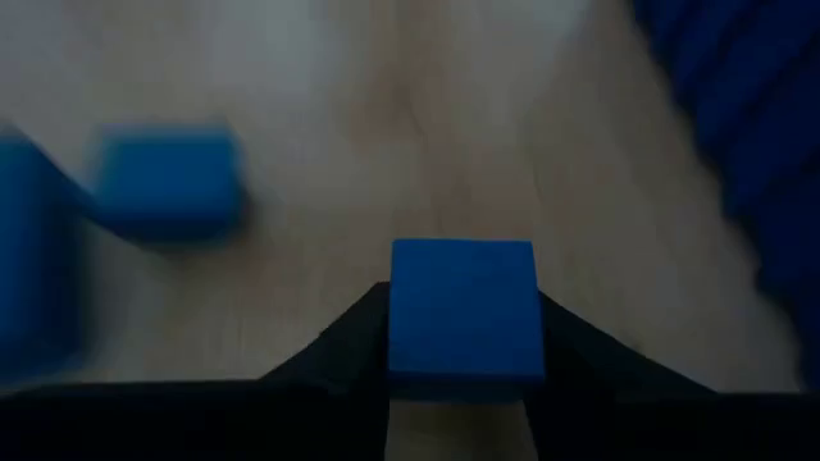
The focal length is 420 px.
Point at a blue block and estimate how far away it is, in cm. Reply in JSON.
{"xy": [465, 356], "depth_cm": 7.5}
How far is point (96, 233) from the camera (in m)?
0.132
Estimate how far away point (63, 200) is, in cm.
12.0
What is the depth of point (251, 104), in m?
0.170
